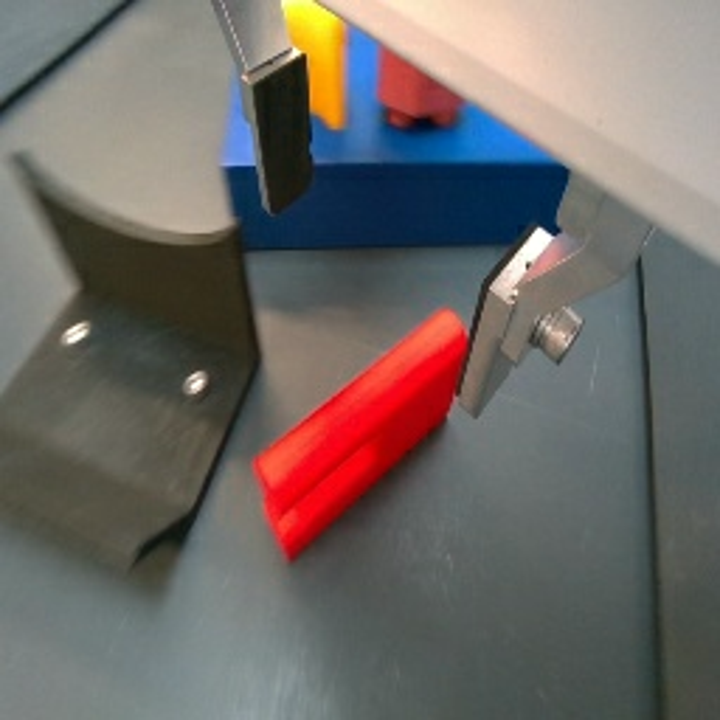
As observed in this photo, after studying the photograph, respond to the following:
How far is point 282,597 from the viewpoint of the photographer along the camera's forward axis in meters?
0.191

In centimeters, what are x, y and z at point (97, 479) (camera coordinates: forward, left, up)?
(19.9, 11.7, -4.1)

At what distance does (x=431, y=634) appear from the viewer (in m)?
0.186

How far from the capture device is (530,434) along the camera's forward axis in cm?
23.1

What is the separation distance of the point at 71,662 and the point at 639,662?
9.27 inches

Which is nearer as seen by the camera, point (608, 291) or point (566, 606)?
point (566, 606)

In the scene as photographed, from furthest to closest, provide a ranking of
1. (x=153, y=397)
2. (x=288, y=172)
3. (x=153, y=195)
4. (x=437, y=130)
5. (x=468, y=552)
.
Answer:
(x=153, y=195), (x=437, y=130), (x=153, y=397), (x=468, y=552), (x=288, y=172)

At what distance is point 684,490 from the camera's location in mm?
199

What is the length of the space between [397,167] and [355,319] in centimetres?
7.1

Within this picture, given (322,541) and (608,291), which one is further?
(608,291)

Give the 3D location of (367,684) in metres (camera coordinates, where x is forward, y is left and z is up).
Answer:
(0.177, -0.006, -0.099)

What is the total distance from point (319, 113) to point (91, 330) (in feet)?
0.540

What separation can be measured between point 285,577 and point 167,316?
128 mm

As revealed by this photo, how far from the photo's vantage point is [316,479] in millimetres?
168

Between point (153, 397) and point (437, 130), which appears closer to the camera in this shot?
point (153, 397)

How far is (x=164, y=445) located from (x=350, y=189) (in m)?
0.150

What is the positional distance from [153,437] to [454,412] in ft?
0.509

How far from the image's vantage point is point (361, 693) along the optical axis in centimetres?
17.5

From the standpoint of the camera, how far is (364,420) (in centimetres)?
17.4

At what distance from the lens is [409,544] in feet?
0.666

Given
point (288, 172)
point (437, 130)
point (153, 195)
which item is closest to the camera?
point (288, 172)

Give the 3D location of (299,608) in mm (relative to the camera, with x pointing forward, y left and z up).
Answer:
(189, 23, -81)

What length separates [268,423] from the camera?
23.0 centimetres
